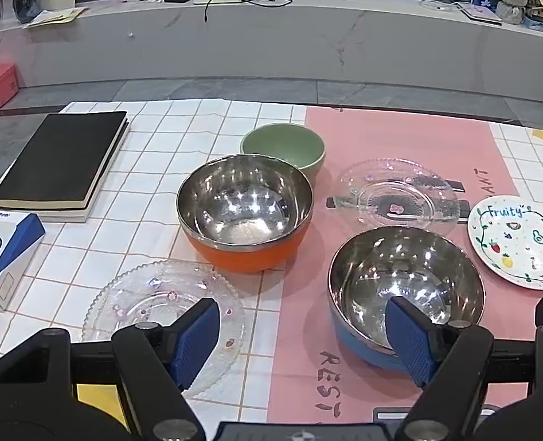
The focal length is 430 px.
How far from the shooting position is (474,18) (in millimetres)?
1385

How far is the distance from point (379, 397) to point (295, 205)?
0.634 feet

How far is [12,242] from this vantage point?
402mm

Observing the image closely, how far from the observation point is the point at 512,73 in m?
1.46

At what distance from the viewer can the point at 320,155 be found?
484mm

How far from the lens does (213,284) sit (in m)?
0.40

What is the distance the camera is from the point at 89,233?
18.01 inches

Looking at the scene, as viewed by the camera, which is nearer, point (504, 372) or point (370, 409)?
point (504, 372)

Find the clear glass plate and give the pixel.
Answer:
(163, 309)

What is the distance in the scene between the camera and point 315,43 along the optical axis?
1.49 m

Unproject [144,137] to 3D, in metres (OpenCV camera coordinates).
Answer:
(-0.185, -0.117, 0.591)

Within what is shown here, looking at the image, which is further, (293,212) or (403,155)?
(403,155)

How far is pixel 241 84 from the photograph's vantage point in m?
1.58

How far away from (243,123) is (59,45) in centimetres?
138.8

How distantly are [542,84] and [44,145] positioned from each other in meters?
1.78

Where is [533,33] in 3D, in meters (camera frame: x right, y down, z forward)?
(1.025, -0.736, 1.339)

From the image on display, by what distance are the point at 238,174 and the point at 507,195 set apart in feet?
1.07

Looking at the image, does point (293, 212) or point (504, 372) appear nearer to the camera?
point (504, 372)
